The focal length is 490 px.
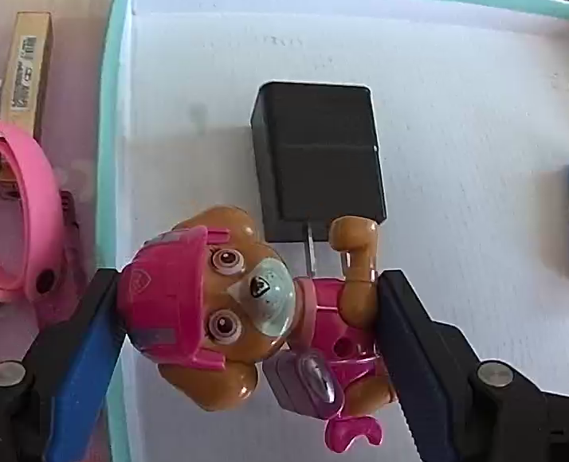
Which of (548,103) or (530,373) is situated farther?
(548,103)

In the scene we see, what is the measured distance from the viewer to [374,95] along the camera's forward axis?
0.694ft

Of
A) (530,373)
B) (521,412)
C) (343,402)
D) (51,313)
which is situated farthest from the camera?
(530,373)

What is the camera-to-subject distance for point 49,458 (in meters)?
0.066

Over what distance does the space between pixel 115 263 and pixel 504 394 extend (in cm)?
12.4

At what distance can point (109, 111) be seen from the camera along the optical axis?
15.4 centimetres

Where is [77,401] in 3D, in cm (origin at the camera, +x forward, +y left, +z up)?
(8.1, 3.7, -3.2)

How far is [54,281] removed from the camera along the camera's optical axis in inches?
5.61

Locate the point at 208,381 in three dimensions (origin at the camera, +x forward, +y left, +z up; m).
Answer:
(0.103, 0.016, -0.033)

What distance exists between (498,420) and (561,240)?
16.5 centimetres

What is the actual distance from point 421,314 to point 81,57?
174mm

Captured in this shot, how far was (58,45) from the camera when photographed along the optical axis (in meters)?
0.190

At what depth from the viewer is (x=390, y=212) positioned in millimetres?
190

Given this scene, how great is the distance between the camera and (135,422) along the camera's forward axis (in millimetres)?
143

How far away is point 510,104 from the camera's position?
0.753 ft

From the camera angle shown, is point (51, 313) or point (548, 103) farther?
point (548, 103)

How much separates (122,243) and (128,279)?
65mm

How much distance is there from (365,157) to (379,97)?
61 mm

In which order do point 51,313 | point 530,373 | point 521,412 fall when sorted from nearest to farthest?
point 521,412 → point 51,313 → point 530,373

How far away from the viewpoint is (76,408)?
80 mm

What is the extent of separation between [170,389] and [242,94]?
0.392 ft

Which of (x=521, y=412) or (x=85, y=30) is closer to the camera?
(x=521, y=412)

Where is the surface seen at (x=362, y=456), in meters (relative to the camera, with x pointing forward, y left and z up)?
(0.154, -0.027, -0.078)
